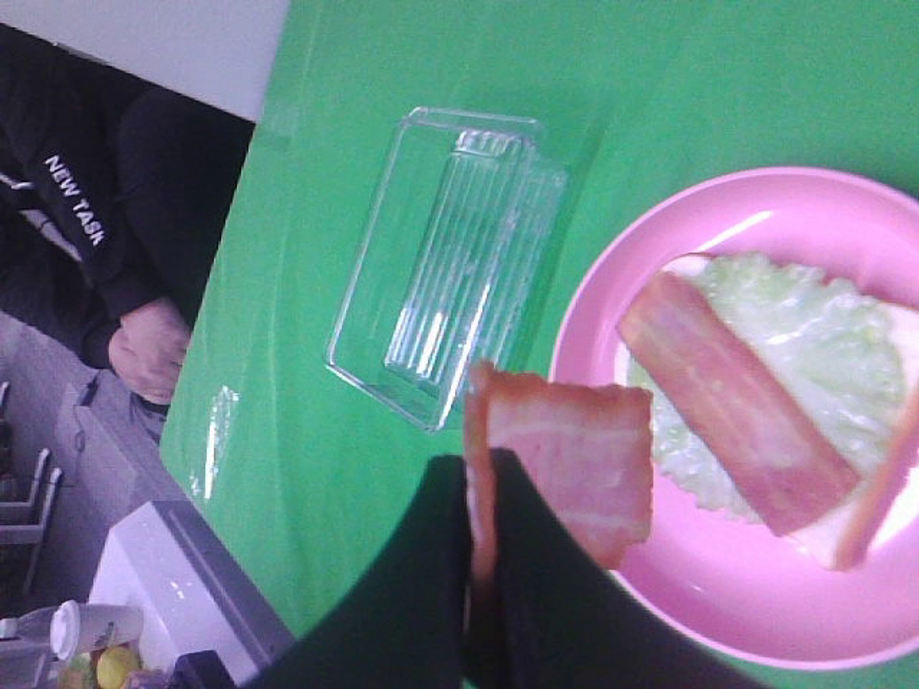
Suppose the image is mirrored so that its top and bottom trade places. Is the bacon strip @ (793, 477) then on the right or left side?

Right

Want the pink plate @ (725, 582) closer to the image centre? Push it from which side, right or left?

Right

